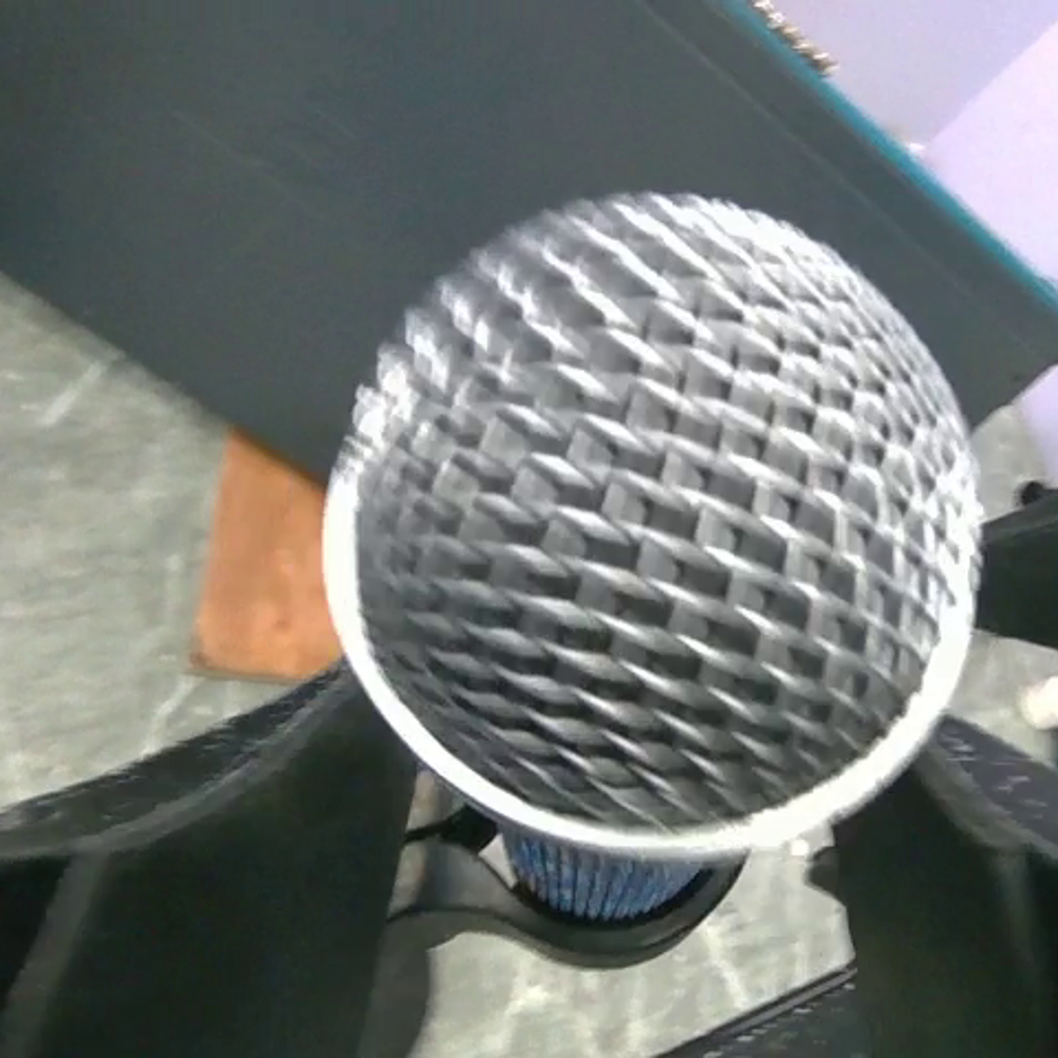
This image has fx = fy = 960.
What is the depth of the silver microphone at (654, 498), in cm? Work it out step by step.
True size ~ 6.9 cm
Edge pixels: (631, 855), (674, 198)
Apparent size = sqrt((674 - 631)**2 + (855 - 198)**2) = 658 px
Depth = focal length * true size / apparent size = 960 * 6.9 / 658 = 10.1 cm
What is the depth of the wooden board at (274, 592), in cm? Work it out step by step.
True size ~ 10.7 cm
Edge pixels: (261, 676), (295, 470)
Apparent size = sqrt((295 - 261)**2 + (676 - 470)**2) = 209 px
Depth = focal length * true size / apparent size = 960 * 10.7 / 209 = 49.1 cm
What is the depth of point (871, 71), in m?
0.896
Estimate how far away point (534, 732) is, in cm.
9.7
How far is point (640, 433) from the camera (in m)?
0.093
